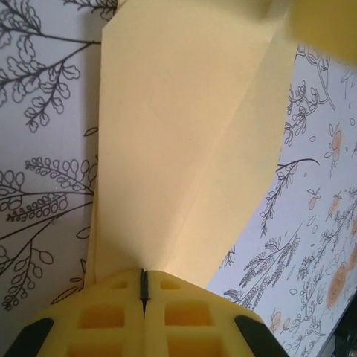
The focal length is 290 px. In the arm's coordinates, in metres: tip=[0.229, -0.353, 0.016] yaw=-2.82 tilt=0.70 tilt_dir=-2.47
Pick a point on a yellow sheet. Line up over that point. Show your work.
Yellow sheet: at (187, 149)
Going straight down, the gripper lands at: (138, 281)
Error right in the picture: about 0.018 m
Error up in the picture: about 0.042 m
Picture right, in the arm's axes = (cos(yaw), sin(yaw)) = (cos(-2.82), sin(-2.82)) = (-0.949, -0.316)
Picture up, in the arm's axes = (-sin(yaw), cos(yaw)) = (0.316, -0.949)
Move = error right * picture right + error up * picture up = 0.018 * (-0.949, -0.316) + 0.042 * (0.316, -0.949) = (-0.004, -0.046) m
Goal = tip + move = (0.229, -0.353) + (-0.004, -0.046) = (0.225, -0.399) m
Length of the move = sqrt((-0.004)^2 + (-0.046)^2) = 0.046 m
Lined up to begin with (within 0.02 m)? 0.046 >= 0.02, so no
